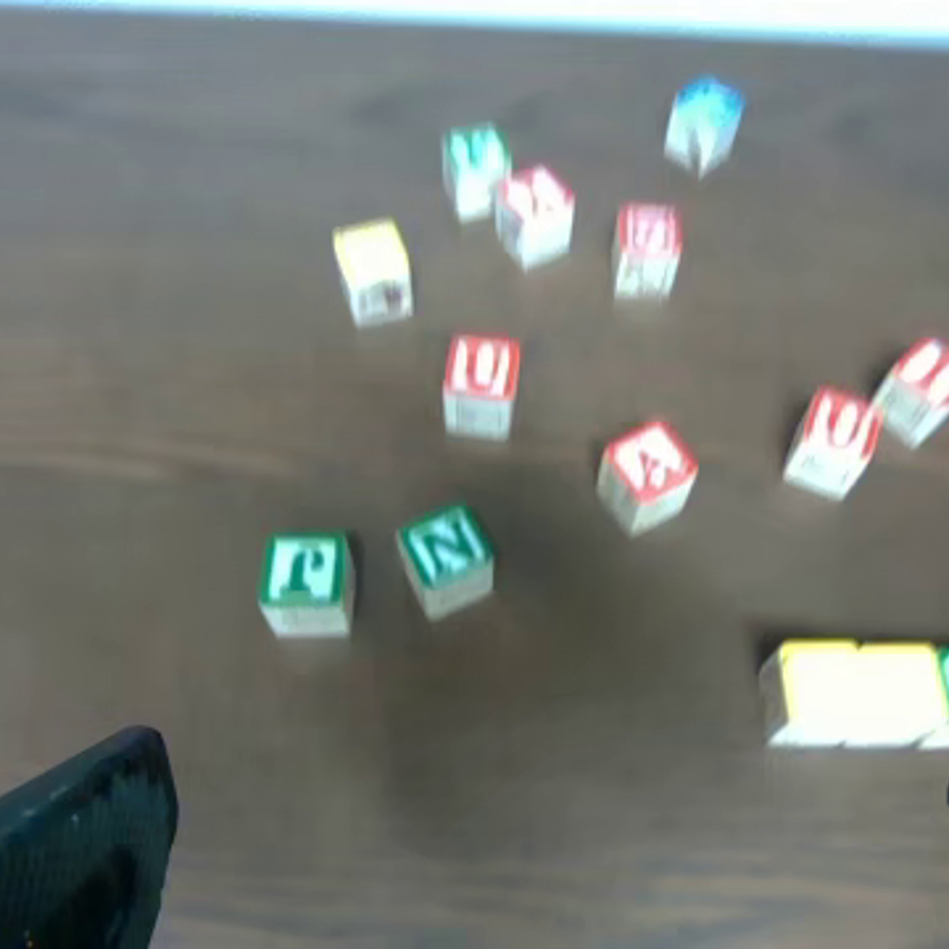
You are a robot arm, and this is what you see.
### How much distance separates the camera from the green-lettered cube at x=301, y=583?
From the viewpoint of this photo, the green-lettered cube at x=301, y=583 is 31.7 cm away.

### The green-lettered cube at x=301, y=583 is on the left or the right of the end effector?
To line up with the green-lettered cube at x=301, y=583, the gripper must shift left.

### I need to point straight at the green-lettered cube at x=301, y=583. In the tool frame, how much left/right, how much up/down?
The in-plane displacement from the gripper axis to the green-lettered cube at x=301, y=583 amounts to 9.4 cm to the left and 10.3 cm down.

